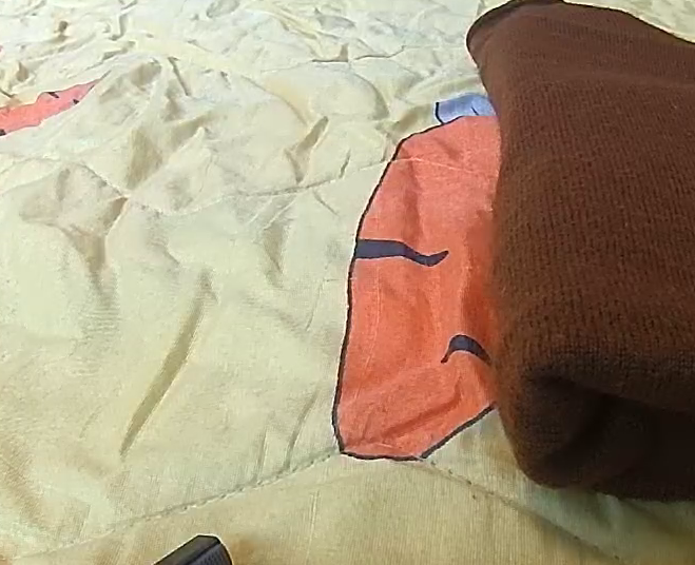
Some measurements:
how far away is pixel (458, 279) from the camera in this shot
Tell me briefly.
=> The depth is 22.2 centimeters.
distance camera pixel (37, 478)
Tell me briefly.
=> It's about 17.3 centimeters away.
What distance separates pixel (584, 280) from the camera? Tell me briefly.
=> About 15.1 centimeters from the camera.
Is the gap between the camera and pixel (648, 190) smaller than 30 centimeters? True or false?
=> true
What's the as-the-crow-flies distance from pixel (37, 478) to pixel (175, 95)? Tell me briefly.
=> ~24.3 centimeters
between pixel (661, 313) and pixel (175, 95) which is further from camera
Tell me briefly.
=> Pixel (175, 95) sits farther back.
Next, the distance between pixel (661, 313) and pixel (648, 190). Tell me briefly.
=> About 4.4 centimeters apart.
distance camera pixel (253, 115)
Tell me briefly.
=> Somewhere near 34.0 centimeters.
